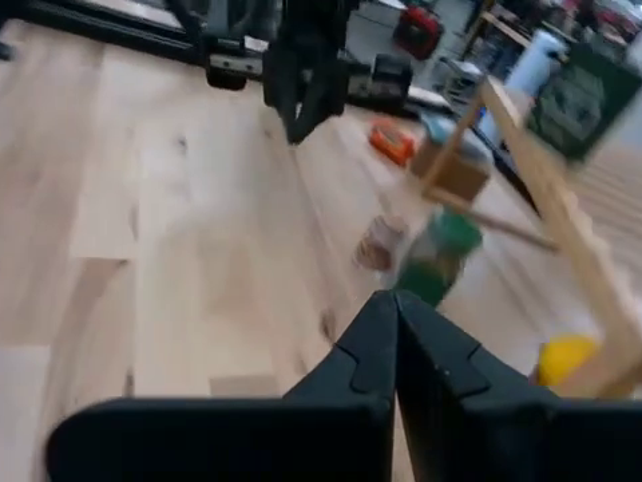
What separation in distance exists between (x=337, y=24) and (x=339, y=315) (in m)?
0.243

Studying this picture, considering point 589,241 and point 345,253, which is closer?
point 589,241

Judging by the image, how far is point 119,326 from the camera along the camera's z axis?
0.291m

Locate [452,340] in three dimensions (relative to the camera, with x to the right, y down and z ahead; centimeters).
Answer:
(2.3, 1.7, 7.4)

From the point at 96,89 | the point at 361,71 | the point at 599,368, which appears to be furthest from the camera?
the point at 96,89

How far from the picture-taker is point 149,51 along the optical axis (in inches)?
23.55

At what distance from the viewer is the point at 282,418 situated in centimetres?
3.5

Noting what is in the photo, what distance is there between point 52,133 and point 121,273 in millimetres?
180

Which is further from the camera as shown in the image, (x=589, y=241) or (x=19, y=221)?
(x=19, y=221)

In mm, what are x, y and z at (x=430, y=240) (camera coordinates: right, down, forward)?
(84, -1, 327)

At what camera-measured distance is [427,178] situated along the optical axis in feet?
1.867

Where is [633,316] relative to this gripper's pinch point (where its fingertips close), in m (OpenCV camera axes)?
(0.126, 0.017, 0.082)

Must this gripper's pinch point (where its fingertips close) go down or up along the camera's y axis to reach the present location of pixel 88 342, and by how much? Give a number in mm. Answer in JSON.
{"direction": "down", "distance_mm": 44}

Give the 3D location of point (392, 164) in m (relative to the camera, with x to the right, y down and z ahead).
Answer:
(0.104, -0.110, 0.618)

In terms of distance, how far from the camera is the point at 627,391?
0.192 meters

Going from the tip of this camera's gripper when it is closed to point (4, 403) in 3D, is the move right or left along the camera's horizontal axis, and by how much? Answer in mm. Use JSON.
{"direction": "left", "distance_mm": 183}

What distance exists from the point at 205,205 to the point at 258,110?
0.768 ft

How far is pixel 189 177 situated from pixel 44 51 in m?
0.253

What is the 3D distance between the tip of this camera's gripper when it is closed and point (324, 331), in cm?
24.4

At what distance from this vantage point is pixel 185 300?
0.323 metres

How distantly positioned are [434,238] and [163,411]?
0.305 meters

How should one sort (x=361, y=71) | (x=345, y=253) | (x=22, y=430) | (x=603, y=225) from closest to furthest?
(x=22, y=430) < (x=603, y=225) < (x=361, y=71) < (x=345, y=253)

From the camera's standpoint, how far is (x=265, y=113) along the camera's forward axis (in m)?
0.592

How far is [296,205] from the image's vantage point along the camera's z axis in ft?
1.504

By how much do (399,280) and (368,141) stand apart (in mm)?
347

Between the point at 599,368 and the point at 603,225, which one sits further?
the point at 603,225

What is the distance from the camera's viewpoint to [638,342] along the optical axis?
182mm
